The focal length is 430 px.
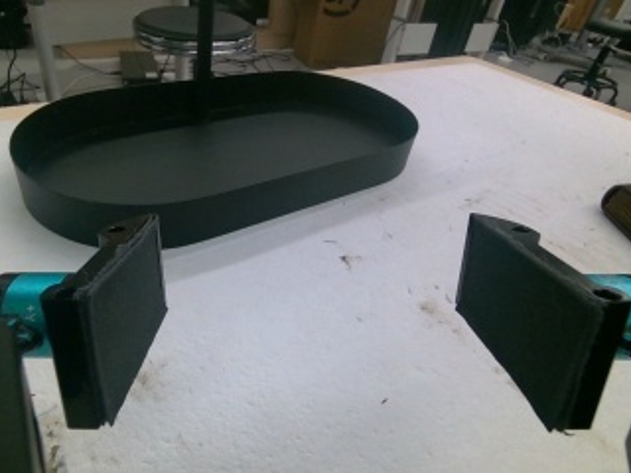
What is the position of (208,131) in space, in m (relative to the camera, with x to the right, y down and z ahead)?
(-0.087, -0.085, 0.340)

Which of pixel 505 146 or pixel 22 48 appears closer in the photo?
pixel 505 146

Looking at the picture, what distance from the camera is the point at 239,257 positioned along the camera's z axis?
234 mm

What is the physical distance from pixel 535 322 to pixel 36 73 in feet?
7.86

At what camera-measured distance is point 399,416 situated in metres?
0.18

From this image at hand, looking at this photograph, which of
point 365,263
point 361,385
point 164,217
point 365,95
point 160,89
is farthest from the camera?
point 365,95

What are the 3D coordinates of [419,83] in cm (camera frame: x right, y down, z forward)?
(12.4, -18.7, 53.5)

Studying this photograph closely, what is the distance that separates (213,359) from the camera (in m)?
0.18

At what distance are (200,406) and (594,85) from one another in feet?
11.31

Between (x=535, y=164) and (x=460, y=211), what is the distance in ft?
0.44

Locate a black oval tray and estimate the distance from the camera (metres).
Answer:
(320, 168), 0.265 metres

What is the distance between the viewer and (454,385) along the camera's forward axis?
194 mm

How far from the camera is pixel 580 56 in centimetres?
368.6

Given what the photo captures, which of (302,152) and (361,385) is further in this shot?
(302,152)

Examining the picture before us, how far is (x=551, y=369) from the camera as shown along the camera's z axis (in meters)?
0.08

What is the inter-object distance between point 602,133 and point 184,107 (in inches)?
17.41

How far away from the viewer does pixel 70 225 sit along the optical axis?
0.21 meters

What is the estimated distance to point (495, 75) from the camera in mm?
623
